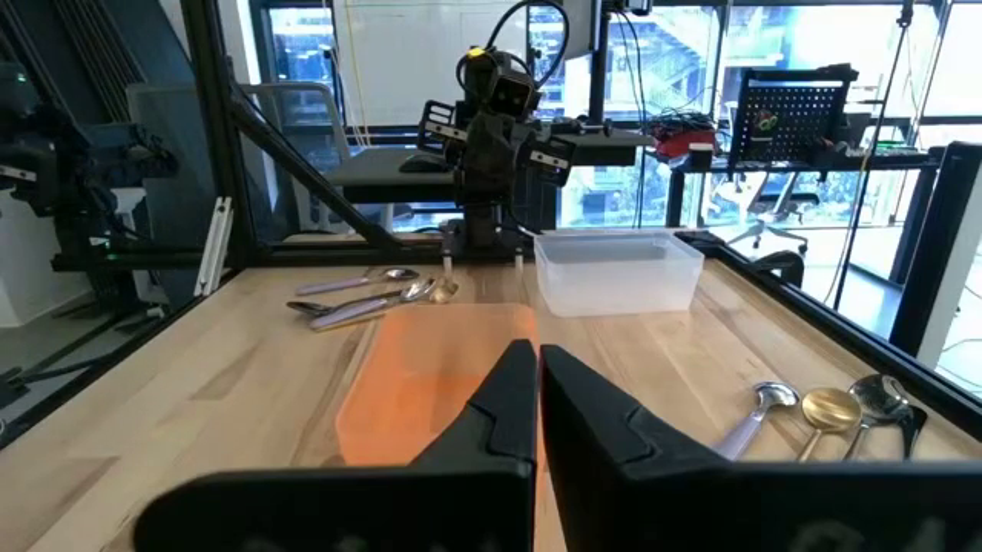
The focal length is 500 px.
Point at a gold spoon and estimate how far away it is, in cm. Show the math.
Position in the image: (830, 407)
Opposite edges: (804, 395), (829, 433)
Apparent size = sqrt((829 - 804)**2 + (433 - 395)**2) = 45 px
True size ~ 3.3 cm
Distance = focal length * true size / apparent size = 500 * 3.3 / 45 = 36.7 cm
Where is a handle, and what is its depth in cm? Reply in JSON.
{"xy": [365, 307], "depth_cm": 59.9}
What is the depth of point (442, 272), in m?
0.724
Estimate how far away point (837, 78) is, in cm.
212.1
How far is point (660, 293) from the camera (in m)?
0.583
